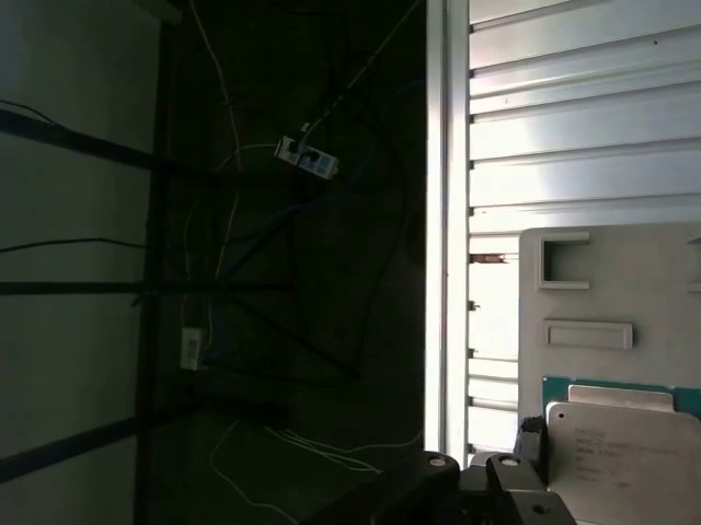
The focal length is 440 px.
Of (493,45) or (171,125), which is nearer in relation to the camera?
(493,45)

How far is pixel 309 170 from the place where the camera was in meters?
1.28

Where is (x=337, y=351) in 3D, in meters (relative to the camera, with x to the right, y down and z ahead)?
(-0.029, 0.226, 1.219)

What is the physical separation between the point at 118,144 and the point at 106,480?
109.8 centimetres

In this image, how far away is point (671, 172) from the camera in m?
0.29

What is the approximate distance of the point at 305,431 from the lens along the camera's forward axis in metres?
1.24

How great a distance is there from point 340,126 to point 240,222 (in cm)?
42.2

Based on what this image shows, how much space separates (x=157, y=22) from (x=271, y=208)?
83.4cm

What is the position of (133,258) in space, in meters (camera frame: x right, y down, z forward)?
(-0.748, -0.043, 1.501)

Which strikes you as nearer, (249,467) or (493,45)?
(493,45)

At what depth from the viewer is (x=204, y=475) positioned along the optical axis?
53.24 inches

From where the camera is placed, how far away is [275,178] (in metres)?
1.32

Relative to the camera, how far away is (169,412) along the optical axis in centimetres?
141.5

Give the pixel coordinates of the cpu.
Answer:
(619,443)

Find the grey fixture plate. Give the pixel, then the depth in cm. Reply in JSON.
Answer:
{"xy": [613, 307], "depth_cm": 29.2}

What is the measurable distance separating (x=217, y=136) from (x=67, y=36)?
469mm

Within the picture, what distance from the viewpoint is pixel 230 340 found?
1.34 m

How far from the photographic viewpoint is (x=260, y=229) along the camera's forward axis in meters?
1.33

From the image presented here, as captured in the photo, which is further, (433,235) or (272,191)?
(272,191)
